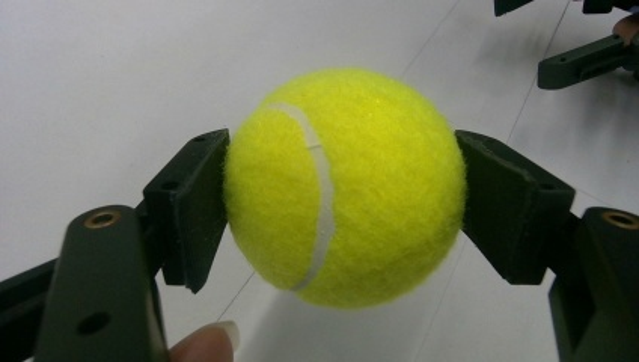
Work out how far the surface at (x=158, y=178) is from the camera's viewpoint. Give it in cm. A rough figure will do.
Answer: around 8 cm
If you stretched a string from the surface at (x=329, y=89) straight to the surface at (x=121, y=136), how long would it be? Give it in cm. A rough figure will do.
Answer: around 17 cm
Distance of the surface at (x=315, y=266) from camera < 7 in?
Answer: yes
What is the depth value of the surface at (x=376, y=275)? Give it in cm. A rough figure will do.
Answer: around 9 cm
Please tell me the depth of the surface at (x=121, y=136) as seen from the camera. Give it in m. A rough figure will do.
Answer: around 0.21 m
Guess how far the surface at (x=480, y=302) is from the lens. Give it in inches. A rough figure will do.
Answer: around 7 in
